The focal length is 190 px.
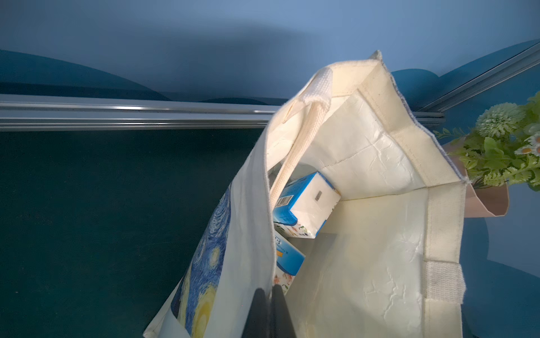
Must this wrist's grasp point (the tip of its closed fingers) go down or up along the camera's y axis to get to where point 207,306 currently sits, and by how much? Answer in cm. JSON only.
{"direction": "down", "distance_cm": 4.3}

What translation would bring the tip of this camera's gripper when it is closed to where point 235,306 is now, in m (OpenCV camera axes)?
(-0.018, 0.021, 0.014)

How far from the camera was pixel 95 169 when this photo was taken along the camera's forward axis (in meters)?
0.299

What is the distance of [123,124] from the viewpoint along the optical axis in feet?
0.970

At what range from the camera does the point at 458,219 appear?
0.615ft

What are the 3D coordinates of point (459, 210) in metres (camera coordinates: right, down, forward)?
(0.192, 0.033, 0.188)

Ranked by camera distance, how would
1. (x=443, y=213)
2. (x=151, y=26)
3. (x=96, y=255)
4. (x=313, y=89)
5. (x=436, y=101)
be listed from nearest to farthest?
1. (x=313, y=89)
2. (x=443, y=213)
3. (x=151, y=26)
4. (x=96, y=255)
5. (x=436, y=101)

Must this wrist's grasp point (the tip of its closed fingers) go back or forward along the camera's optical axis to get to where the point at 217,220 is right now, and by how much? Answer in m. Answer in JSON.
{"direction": "forward", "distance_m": 0.068}

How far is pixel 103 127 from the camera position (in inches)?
11.36

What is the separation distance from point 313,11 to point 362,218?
0.270 metres

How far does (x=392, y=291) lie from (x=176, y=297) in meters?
0.257

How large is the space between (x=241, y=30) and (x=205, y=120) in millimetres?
146

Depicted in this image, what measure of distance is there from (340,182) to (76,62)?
384 mm

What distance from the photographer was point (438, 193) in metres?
0.199

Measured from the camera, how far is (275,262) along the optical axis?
9.0 centimetres

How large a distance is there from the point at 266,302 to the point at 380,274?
21.2 cm

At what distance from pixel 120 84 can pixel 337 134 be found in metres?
0.323

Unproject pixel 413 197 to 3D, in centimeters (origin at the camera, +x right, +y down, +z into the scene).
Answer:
(17.1, 2.5, 21.9)

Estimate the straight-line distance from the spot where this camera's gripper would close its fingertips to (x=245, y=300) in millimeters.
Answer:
18

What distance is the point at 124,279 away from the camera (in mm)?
287

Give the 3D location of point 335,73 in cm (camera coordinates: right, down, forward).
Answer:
(5.4, -7.5, 14.9)

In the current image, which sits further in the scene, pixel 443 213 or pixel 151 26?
pixel 151 26

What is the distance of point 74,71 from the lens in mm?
249

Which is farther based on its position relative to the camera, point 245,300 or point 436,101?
point 436,101

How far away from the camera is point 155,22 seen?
0.708 ft

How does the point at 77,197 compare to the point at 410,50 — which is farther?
the point at 410,50

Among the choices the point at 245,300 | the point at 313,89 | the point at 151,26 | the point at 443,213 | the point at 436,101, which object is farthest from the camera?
the point at 436,101
